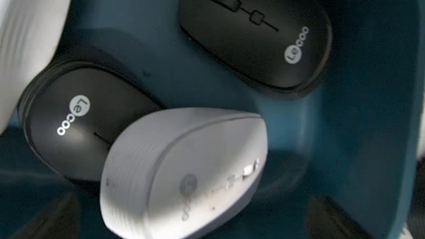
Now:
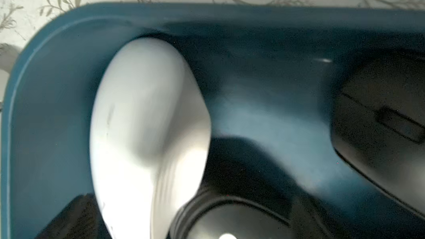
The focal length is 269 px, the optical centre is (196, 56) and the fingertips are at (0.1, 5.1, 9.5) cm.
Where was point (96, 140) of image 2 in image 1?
out of view
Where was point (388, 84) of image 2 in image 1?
out of view
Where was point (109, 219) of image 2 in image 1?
out of view
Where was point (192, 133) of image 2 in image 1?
out of view
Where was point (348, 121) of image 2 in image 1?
[191, 2]
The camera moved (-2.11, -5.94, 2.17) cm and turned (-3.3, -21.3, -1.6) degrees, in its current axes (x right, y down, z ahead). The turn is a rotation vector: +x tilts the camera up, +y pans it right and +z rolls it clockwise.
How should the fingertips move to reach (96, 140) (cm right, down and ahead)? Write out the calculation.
In image 1: out of view, so can't triangulate
Depth by eye ≈ 12.0 cm
Right of the camera ≈ -4.4 cm
Down from the camera ≈ 3.5 cm
Offset = (right, down, depth) - fingertips = (-4.4, 3.5, 12.0) - (0.1, 5.1, 9.5) = (-4.5, -1.6, 2.5) cm
Between the fingers? no
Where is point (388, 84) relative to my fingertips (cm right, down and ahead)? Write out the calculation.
In image 1: out of view, so can't triangulate
Depth by eye ≈ 11.5 cm
Right of the camera = (x - centre x) * depth / focal length = (388 - 196) * 11.5 / 269 = 8.2 cm
Down from the camera = (y - centre y) * depth / focal length = (84 - 56) * 11.5 / 269 = 1.2 cm
Offset = (right, down, depth) - fingertips = (8.2, 1.2, 11.5) - (0.1, 5.1, 9.5) = (8.1, -3.9, 2.0) cm
Between the fingers? no
